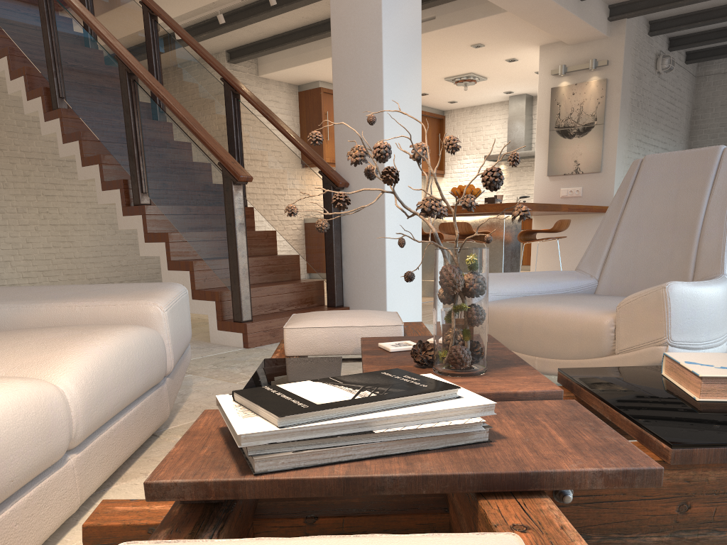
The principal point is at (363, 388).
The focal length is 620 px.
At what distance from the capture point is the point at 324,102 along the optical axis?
29.4 ft

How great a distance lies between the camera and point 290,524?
3.58 feet

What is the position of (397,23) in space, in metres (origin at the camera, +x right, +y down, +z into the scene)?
(0.22, -2.41, 4.08)

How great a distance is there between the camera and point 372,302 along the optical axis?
4492mm

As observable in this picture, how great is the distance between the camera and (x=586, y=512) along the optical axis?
3.58ft

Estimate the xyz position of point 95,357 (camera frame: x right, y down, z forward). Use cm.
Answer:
(-71, -8, 163)

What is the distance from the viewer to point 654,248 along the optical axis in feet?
8.39

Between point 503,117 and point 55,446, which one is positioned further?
point 503,117

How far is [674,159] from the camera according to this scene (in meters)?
2.57

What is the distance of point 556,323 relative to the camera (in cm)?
216

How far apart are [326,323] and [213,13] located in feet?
20.4

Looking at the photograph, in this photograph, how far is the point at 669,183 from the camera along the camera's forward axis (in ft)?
8.40

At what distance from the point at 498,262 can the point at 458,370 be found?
16.4 ft

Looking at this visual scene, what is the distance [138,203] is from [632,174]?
3260 mm

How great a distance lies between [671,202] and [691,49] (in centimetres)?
792

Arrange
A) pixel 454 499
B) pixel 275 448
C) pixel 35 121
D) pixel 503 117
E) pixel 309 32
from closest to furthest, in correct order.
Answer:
1. pixel 275 448
2. pixel 454 499
3. pixel 309 32
4. pixel 35 121
5. pixel 503 117

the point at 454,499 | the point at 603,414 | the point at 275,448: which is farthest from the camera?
the point at 603,414

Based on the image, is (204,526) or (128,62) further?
(128,62)

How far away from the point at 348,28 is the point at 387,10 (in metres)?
0.30

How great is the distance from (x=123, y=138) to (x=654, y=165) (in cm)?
352

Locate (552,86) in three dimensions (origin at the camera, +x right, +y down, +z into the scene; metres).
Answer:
(2.27, -3.60, 7.41)

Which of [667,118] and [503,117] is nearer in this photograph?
[667,118]

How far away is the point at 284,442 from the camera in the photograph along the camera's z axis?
0.85 m
